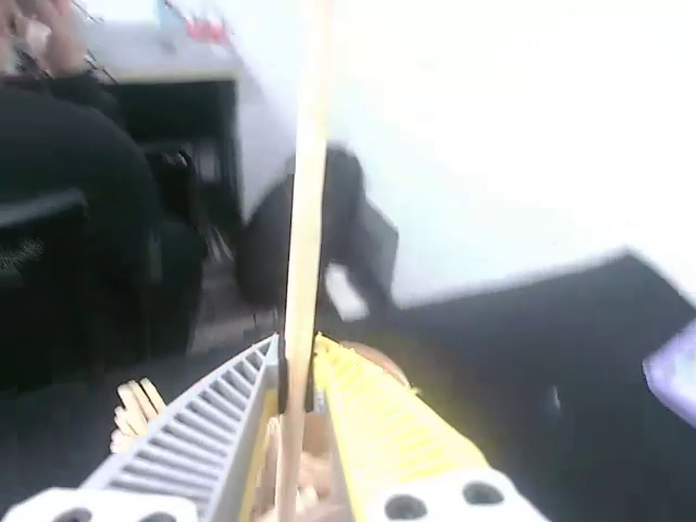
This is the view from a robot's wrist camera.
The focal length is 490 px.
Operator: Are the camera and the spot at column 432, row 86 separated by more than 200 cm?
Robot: no
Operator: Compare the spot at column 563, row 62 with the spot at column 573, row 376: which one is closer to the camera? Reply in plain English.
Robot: It's the spot at column 573, row 376.
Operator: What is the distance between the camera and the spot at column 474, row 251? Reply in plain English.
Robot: I'd say 105.1 cm.
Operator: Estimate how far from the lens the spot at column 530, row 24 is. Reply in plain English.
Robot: It's roughly 81.5 cm from the lens.
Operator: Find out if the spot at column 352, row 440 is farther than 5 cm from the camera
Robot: yes
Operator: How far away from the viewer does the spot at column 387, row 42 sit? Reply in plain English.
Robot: About 119.4 cm from the camera.
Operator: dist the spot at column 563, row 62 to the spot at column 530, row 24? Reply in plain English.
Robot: About 9.7 cm, straight-line.
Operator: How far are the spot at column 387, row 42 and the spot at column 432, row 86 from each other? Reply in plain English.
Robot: 20.7 cm
